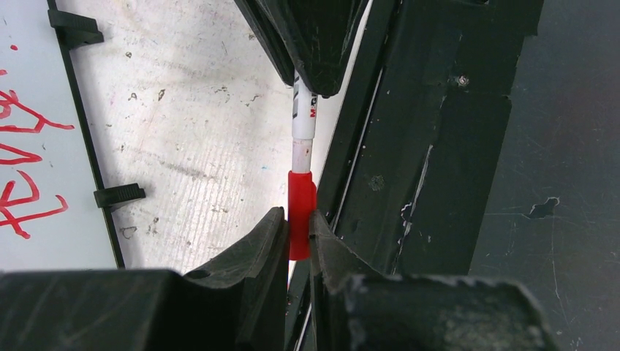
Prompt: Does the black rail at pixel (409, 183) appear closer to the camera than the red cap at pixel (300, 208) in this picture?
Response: No.

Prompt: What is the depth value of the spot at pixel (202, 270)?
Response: 7.8 cm.

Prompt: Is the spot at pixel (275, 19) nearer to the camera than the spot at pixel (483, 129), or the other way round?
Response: The spot at pixel (275, 19).

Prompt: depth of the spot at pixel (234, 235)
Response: 27.8 cm.

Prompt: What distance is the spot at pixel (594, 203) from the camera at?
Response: 31.6 cm.

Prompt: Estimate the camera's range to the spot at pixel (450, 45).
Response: 30.6 cm.

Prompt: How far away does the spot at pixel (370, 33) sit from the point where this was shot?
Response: 30.0 cm.

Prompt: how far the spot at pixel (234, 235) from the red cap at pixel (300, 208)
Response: 15.5 cm.

